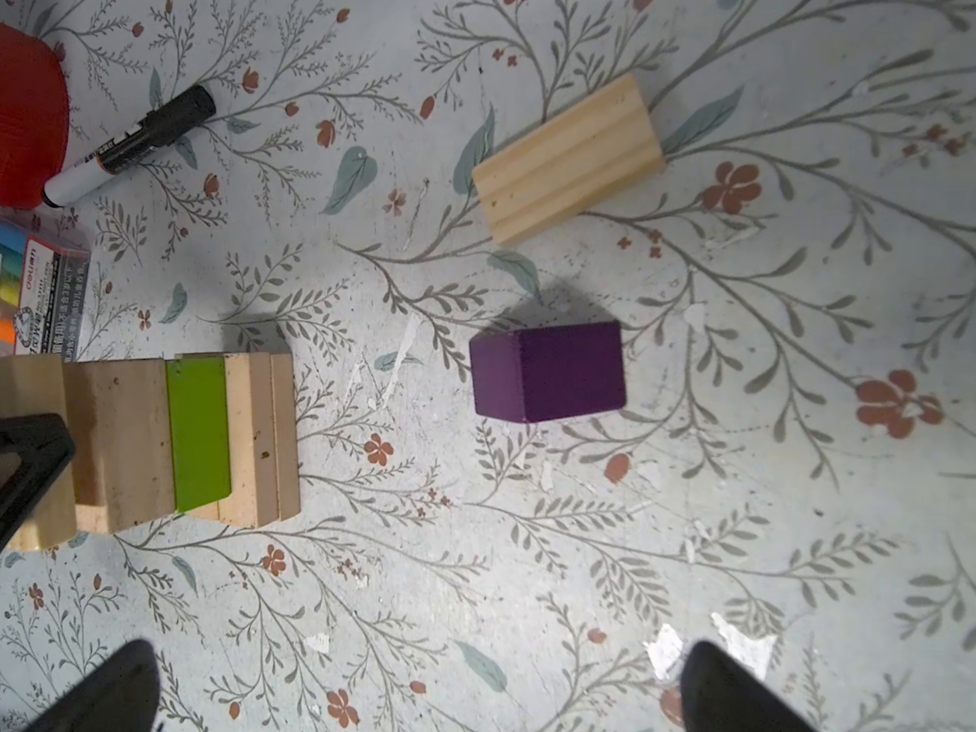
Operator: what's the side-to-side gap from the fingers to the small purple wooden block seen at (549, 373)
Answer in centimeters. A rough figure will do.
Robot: Right: 5 centimeters
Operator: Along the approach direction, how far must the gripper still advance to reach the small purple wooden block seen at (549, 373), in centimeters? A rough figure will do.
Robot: 10 centimeters
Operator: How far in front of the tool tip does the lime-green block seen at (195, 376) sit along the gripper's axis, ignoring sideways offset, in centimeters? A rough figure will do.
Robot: 14 centimeters
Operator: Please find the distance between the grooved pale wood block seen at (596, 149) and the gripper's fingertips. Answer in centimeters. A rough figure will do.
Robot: 15 centimeters
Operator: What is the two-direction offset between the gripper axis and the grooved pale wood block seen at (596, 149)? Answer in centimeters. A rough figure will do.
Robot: Right: 6 centimeters and up: 7 centimeters
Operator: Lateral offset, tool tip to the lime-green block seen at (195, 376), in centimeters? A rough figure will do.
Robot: Left: 9 centimeters
